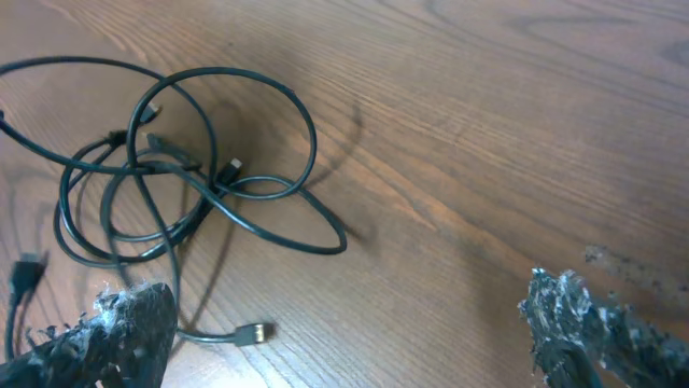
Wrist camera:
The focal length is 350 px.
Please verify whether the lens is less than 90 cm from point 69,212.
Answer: Yes.
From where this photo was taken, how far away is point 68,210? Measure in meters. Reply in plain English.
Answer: From the viewpoint of this photo, point 68,210 is 0.383 m away.
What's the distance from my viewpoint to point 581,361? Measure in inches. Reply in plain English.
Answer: The distance between the lens and point 581,361 is 2.9 in.
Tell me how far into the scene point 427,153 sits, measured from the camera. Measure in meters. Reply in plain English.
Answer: Point 427,153 has a depth from the camera of 0.323 m.
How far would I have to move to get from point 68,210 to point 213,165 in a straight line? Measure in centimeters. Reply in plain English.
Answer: Measured in 3D, the distance from point 68,210 to point 213,165 is 17.6 cm.
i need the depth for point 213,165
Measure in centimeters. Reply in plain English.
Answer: Measured from the camera, point 213,165 is 36.8 cm away.
